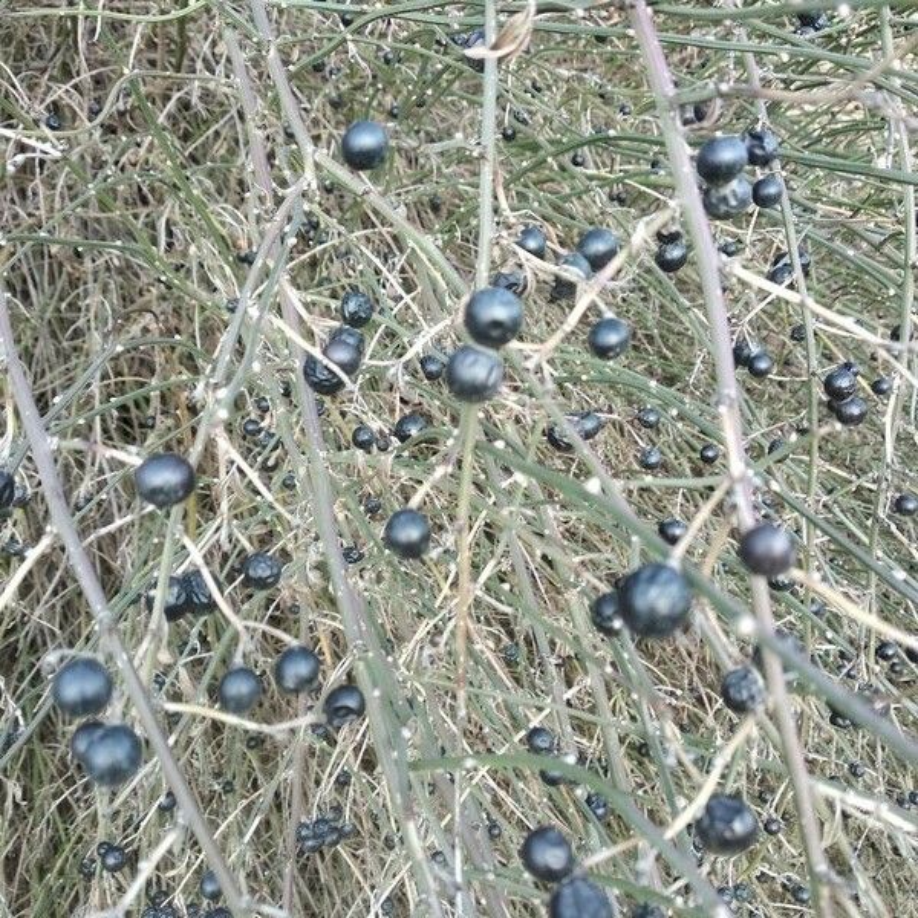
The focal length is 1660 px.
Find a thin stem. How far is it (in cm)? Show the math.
Position in the image: (733, 423)
Endpoints: (641, 0), (825, 912)
Apparent span = √((825 − 641)² + (912 − 0)²) = 930 px
Physical span ≈ 11.7 cm
Distance from the camera = focal length × physical span / apparent span = 1660 × 11.7 / 930 = 20.9 cm
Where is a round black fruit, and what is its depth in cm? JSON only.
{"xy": [654, 600], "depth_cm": 18.8}
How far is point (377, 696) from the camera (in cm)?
22.9
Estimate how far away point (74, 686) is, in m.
0.204
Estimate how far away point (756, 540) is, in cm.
18.8
